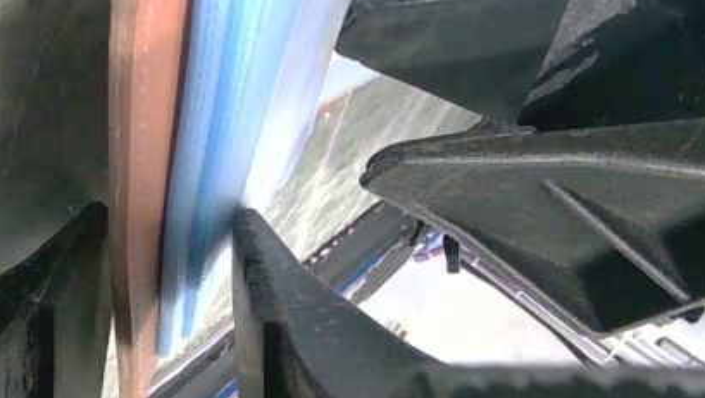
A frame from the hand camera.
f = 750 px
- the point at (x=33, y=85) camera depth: 0.105 m
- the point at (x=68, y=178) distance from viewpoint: 0.129 m
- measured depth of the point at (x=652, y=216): 0.177 m
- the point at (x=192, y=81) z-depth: 0.102 m
